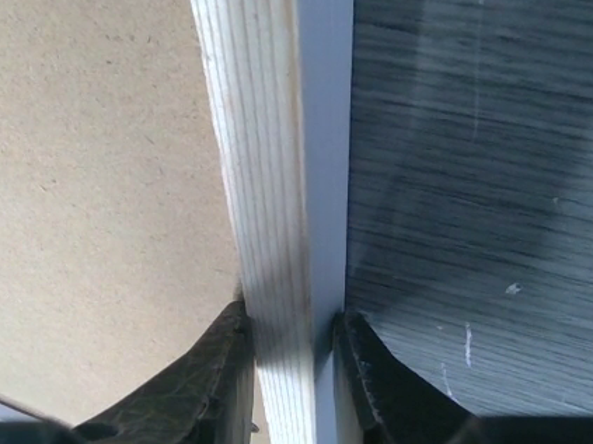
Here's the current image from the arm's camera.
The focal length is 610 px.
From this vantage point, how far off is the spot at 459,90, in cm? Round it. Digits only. 9
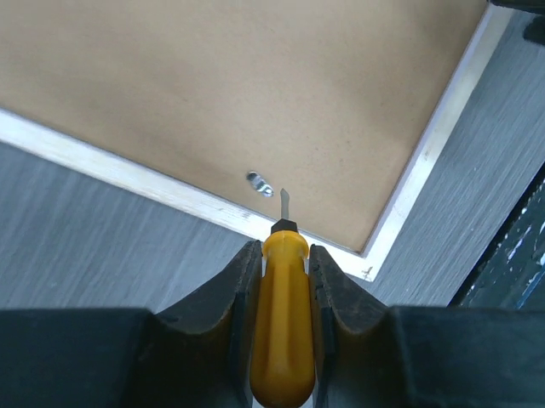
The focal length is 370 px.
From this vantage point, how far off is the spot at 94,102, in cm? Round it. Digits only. 22
